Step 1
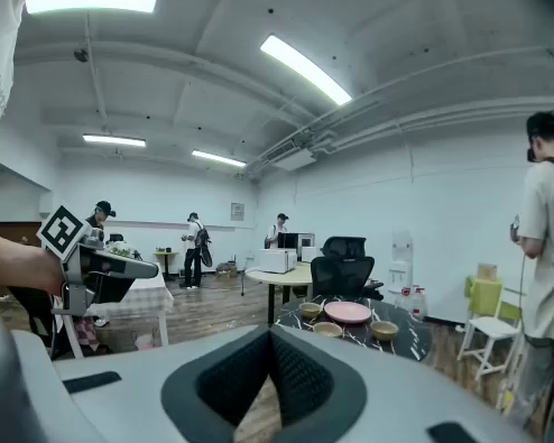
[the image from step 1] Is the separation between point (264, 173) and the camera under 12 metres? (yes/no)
Yes.
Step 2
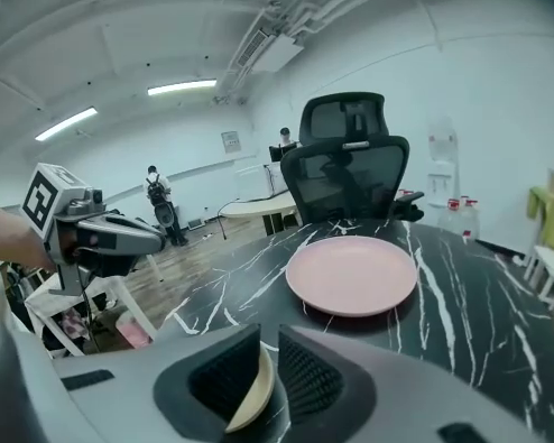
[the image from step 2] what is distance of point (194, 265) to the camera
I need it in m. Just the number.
2.15
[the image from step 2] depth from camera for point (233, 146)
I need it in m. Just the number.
4.41
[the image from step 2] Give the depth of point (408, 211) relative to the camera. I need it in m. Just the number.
1.11
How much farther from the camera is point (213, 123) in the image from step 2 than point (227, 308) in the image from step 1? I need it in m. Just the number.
1.68
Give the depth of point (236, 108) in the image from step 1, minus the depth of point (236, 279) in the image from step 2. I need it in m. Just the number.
2.47
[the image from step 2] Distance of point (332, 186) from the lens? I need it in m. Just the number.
0.66
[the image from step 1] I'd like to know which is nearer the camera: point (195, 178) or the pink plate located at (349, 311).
pink plate located at (349, 311)
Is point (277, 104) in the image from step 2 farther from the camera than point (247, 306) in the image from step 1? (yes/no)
Yes.
